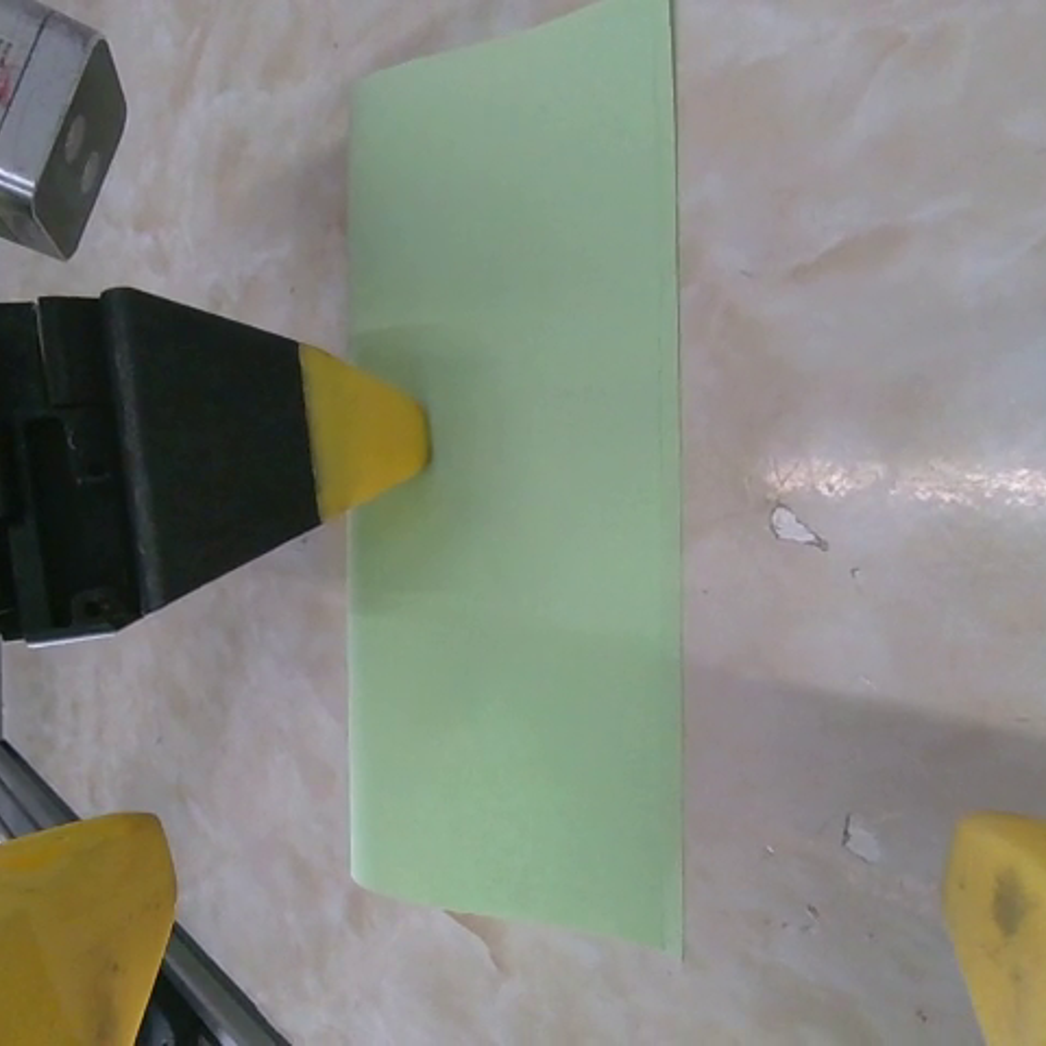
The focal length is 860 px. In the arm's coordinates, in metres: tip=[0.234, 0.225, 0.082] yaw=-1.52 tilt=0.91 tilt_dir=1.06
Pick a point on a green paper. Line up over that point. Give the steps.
Green paper: pixel (513, 162)
Going straight down, the gripper lands at: (875, 738)
Offset right in the image ≈ -0.088 m
Offset up in the image ≈ 0.121 m
Image right, in the arm's axes = (cos(yaw), sin(yaw)) = (cos(-1.52), sin(-1.52)) = (0.051, -0.999)
Image up, in the arm's axes = (-sin(yaw), cos(yaw)) = (0.999, 0.051)
Move = offset right · image right + offset up · image up = -0.088 · (0.051, -0.999) + 0.121 · (0.999, 0.051) = (0.116, 0.094) m
Goal = tip + move = (0.234, 0.225) + (0.116, 0.094) = (0.350, 0.319) m
Distance to move = √(0.116² + 0.094²) = 0.149 m
Lined up before the move (within 0.02 m)? 0.149 ≥ 0.02, so no
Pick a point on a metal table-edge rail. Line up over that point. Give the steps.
Metal table-edge rail: pixel (197, 1001)
Going straight down, the gripper lands at: (875, 738)
Offset right in the image ≈ -0.292 m
Offset up in the image ≈ -0.165 m
Image right, in the arm's axes = (cos(yaw), sin(yaw)) = (cos(-1.52), sin(-1.52)) = (0.051, -0.999)
Image up, in the arm's axes = (-sin(yaw), cos(yaw)) = (0.999, 0.051)
Move = offset right · image right + offset up · image up = -0.292 · (0.051, -0.999) + (-0.165) · (0.999, 0.051) = (-0.180, 0.283) m
Goal = tip + move = (0.234, 0.225) + (-0.180, 0.283) = (0.054, 0.508) m
Distance to move = √((-0.180)² + 0.283²) = 0.335 m
Lined up before the move (within 0.02 m)? 0.335 ≥ 0.02, so no
